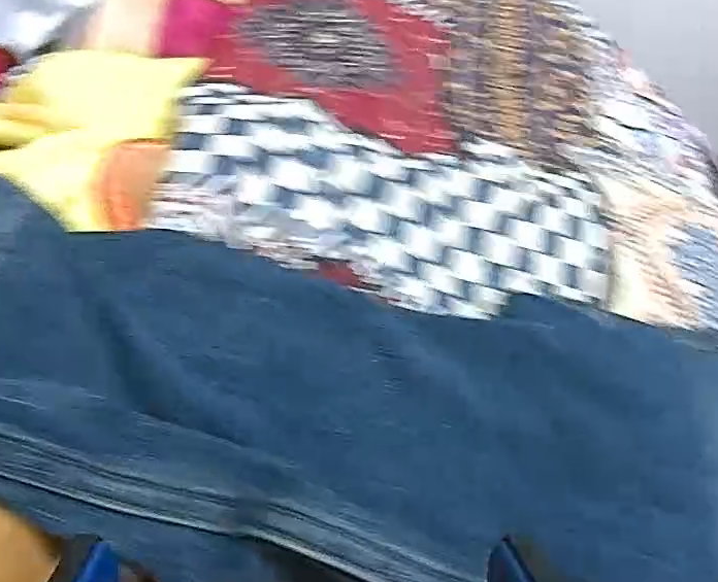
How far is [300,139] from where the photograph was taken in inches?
11.20

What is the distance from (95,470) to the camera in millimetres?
148

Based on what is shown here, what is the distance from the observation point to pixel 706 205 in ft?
1.879

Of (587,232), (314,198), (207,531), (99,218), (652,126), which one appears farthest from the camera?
(652,126)

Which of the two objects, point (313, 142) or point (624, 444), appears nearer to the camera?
point (624, 444)

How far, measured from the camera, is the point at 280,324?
0.678 ft

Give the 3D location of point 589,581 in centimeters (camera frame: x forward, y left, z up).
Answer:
(19.3, -8.2, -9.7)

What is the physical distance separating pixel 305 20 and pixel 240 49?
0.064 meters

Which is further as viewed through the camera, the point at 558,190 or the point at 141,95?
the point at 558,190

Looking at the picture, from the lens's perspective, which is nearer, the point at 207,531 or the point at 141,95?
the point at 207,531

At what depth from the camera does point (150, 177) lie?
229 millimetres

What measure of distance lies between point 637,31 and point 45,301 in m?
1.560

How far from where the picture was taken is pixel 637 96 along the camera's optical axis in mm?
671

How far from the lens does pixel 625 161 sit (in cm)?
46.4

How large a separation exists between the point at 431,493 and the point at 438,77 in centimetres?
33.9

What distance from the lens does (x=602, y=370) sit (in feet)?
0.838

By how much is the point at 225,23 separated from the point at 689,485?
376 mm

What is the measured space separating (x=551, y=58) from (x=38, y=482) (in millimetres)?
534

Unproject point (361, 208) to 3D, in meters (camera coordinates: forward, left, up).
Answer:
(0.291, -0.001, 0.038)

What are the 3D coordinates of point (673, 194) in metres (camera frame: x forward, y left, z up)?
(0.444, -0.242, 0.081)

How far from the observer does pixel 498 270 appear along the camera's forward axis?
0.317 meters

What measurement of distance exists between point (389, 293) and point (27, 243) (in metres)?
0.147

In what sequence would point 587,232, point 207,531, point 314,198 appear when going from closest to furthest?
point 207,531
point 314,198
point 587,232
